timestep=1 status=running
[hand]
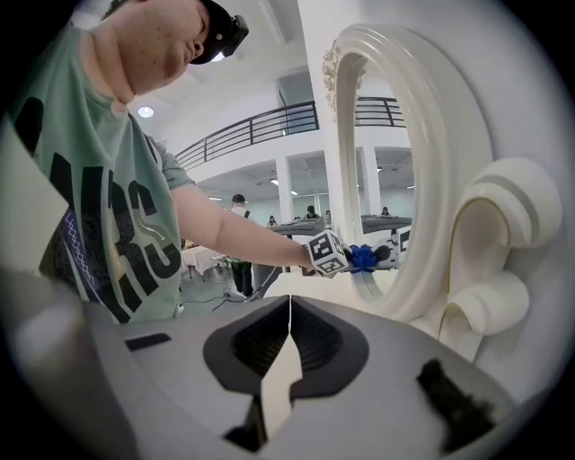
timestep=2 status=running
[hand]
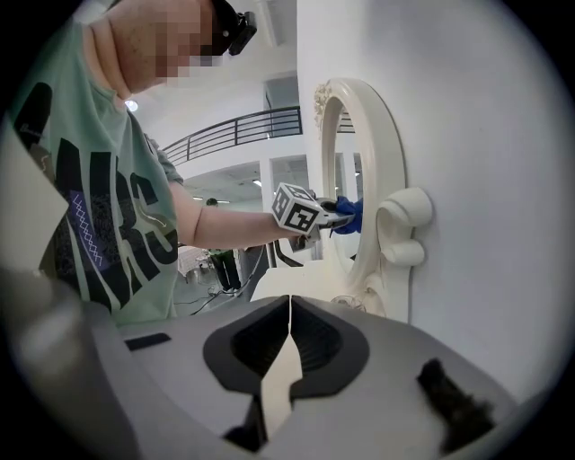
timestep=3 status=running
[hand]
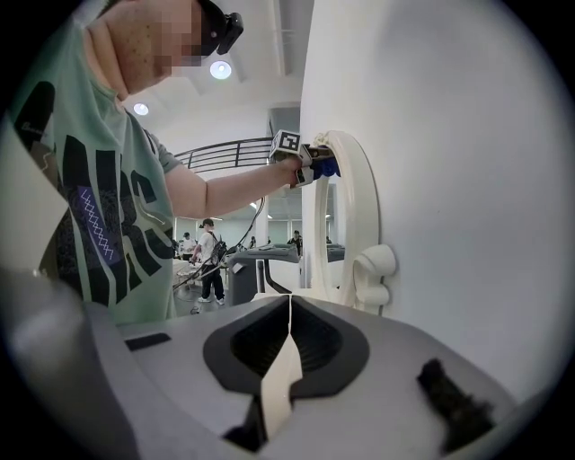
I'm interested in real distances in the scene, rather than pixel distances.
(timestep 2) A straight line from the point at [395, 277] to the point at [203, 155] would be 12.0ft long.
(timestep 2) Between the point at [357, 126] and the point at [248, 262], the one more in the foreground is the point at [357, 126].
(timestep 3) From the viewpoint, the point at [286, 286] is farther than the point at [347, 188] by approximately 3.2ft.
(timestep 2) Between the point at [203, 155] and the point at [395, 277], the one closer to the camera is the point at [395, 277].
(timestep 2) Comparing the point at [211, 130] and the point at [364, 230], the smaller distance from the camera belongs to the point at [364, 230].
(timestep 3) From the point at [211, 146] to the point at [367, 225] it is 12.8ft.
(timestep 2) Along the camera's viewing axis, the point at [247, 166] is 8.7ft out.
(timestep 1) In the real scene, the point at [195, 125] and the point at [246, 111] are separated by 5.6ft, point to point.
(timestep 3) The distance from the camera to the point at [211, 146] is 9.2ft.
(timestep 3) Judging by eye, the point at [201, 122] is 9.3ft from the camera.
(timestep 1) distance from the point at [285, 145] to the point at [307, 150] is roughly 1.4ft
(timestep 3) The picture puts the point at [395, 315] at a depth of 0.5ft.
